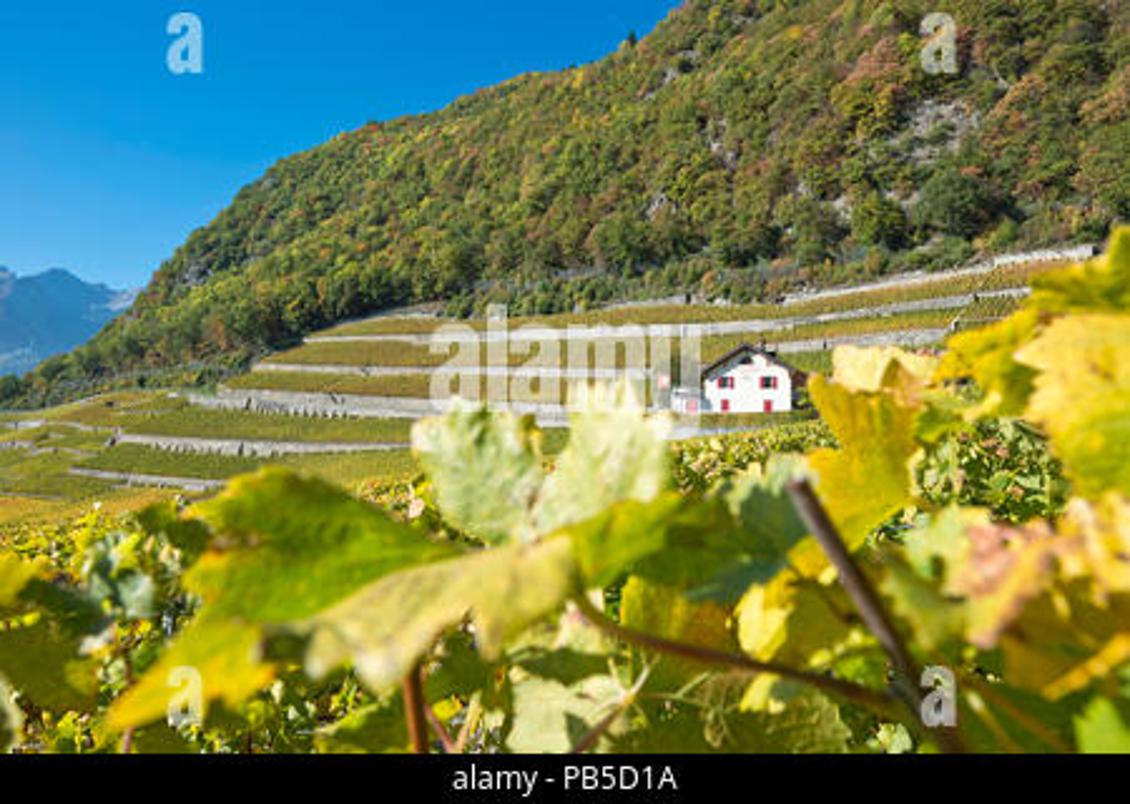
[request] Could you check which is nearer to the camera, the point at (234, 533) or the yellow grapevine leaf near (443, 606)?
[reply] the yellow grapevine leaf near (443, 606)
[request] camera to the grapevine leaf near (269, 581) distance pls
Round it.
[reply] 30 cm
[request] Depth comparison between the point at (857, 428) and the vine stem near (734, 662): which is farther?
[reply] the point at (857, 428)
[request] Please tell me whether the point at (207, 579) or the point at (641, 438) is farther from the camera.
[reply] the point at (641, 438)
